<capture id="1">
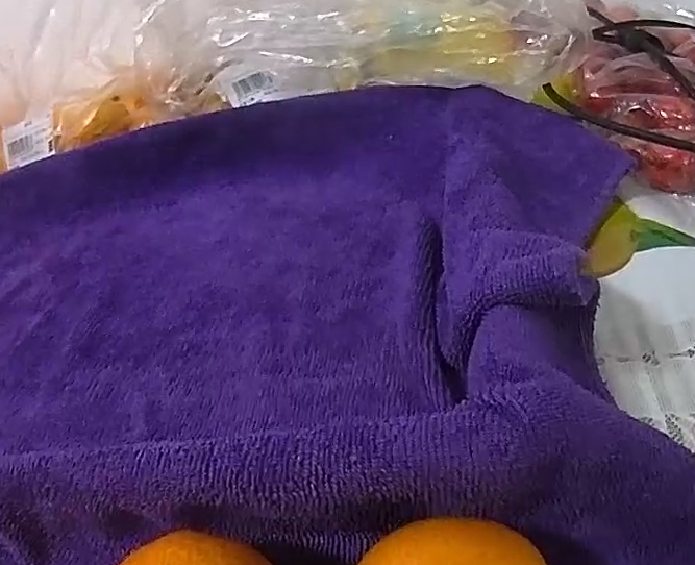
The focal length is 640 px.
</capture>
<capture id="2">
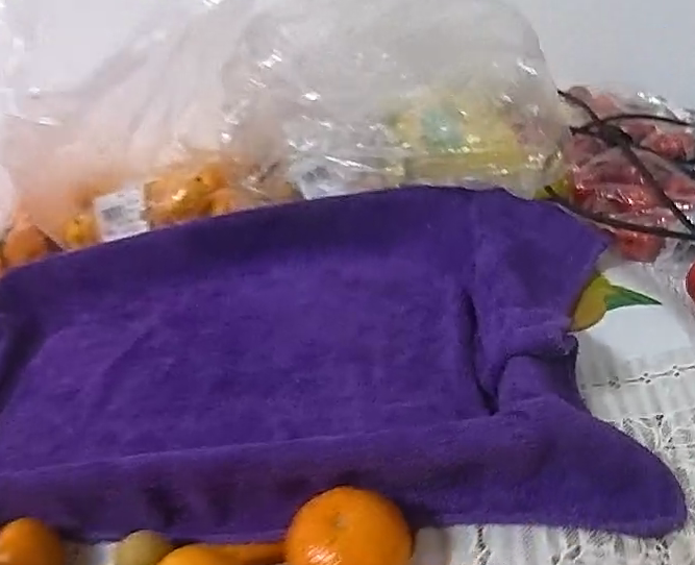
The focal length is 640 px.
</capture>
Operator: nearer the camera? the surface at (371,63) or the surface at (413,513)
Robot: The surface at (413,513)
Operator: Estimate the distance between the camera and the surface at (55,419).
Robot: Approx. 315 mm
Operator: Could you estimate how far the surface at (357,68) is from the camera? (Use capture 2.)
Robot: Approx. 354 mm
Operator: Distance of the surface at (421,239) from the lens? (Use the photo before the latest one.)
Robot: Approx. 217 mm
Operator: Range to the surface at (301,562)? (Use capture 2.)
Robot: Approx. 189 mm
